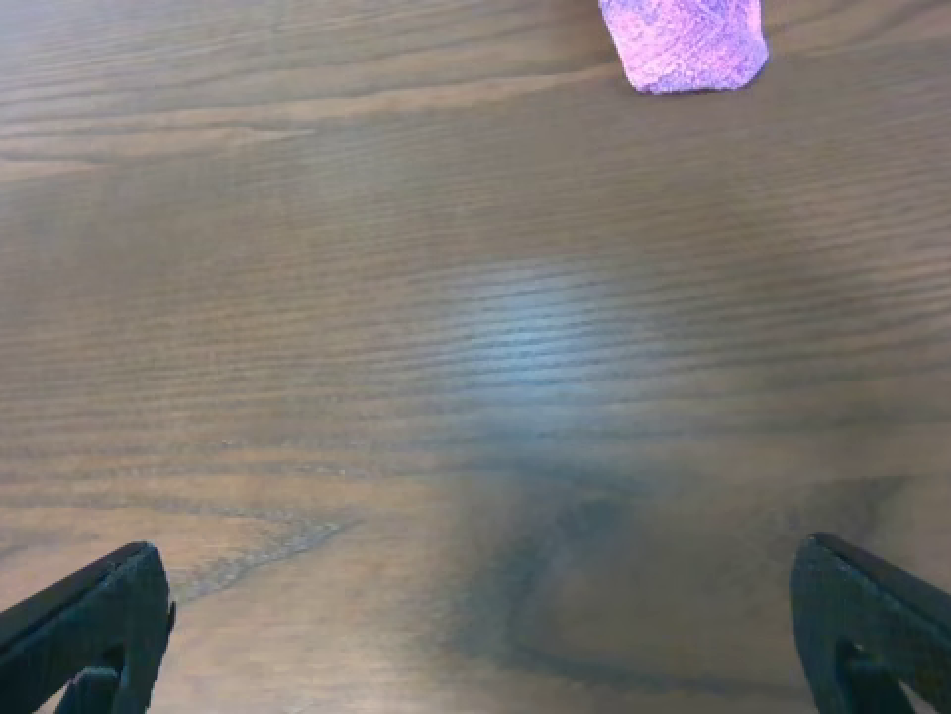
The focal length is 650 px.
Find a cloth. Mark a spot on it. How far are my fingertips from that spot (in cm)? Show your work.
Where the fingertips would meet: at (464, 590), depth: about 9.5 cm
Cloth: at (690, 42), depth: about 25.0 cm
Ahead = object depth - fingertip depth = 25.0 - 9.5 = 15.5 cm
Right of the fingertips: about 8.8 cm
Down from the fingertips: about -15.7 cm
Straight-line distance = sqrt(ahead^2 + right^2 + down^2) = sqrt(15.5^2 + 8.8^2 + (-15.7)^2) = 23.8 cm
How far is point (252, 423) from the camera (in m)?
0.219
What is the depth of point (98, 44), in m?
0.355
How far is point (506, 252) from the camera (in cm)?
23.8
